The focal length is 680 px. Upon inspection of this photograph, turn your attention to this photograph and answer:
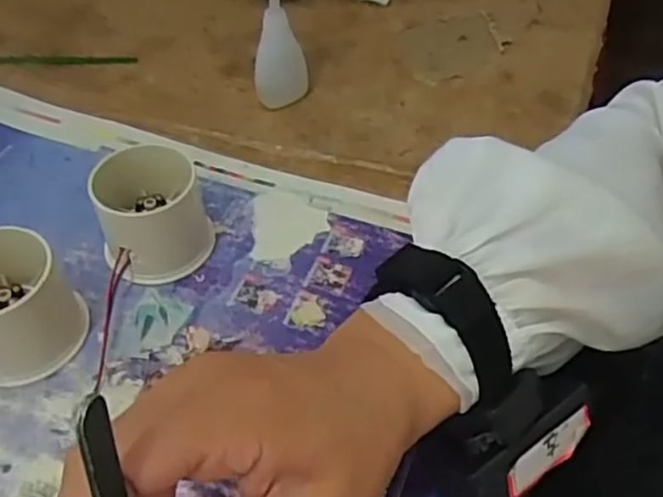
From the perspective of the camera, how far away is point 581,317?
27.8cm

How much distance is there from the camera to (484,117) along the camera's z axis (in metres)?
0.434

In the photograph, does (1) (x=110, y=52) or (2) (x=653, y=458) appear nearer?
(2) (x=653, y=458)

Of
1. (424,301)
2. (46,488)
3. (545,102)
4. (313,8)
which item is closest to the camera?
(424,301)

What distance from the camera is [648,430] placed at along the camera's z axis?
35.2 cm

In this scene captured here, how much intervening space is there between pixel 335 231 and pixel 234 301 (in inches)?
2.68

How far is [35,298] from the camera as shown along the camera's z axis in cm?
29.5

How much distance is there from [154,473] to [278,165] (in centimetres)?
25.8

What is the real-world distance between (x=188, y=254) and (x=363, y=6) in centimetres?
27.6

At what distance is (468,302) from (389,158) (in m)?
0.170

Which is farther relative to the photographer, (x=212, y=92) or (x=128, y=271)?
(x=212, y=92)

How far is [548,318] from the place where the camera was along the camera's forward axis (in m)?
0.272

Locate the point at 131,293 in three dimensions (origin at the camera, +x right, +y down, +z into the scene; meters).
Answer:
(-0.101, 0.023, 0.351)

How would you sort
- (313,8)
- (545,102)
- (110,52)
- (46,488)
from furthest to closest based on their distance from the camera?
(313,8) > (110,52) > (545,102) > (46,488)

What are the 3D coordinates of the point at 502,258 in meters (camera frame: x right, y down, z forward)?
(0.070, 0.004, 0.273)

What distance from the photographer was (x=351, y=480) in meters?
0.210

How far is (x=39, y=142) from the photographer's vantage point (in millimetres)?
425

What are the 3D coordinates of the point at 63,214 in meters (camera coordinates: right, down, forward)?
(-0.148, -0.019, 0.383)

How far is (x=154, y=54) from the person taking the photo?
48.1 cm

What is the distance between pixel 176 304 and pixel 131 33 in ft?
0.811

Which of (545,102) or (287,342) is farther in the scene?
(545,102)

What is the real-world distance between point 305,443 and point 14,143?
317 millimetres

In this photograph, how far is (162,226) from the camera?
1.126 feet
